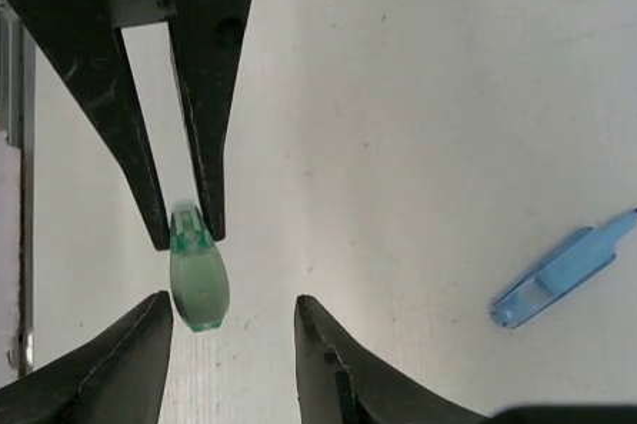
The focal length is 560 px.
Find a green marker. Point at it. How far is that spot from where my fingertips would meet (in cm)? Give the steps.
Where the fingertips would meet: at (232, 306), depth: about 14.9 cm
Green marker: at (200, 286), depth: about 13.9 cm
Ahead = object depth - fingertip depth = 13.9 - 14.9 = -1.0 cm
Right of the fingertips: about -0.7 cm
Down from the fingertips: about -0.6 cm
Total distance = sqrt(ahead^2 + right^2 + down^2) = sqrt((-1.0)^2 + (-0.7)^2 + (-0.6)^2) = 1.4 cm
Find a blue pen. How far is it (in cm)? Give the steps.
Pixel: (587, 250)
Opposite edges: (556, 247), (581, 283)
Apparent size = sqrt((581 - 556)^2 + (283 - 247)^2) = 44 px
True size: about 2.7 cm
Depth = focal length * true size / apparent size = 560 * 2.7 / 44 = 34.4 cm
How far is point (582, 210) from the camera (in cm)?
36.5
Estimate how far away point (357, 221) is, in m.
0.38
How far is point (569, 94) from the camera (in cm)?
37.5
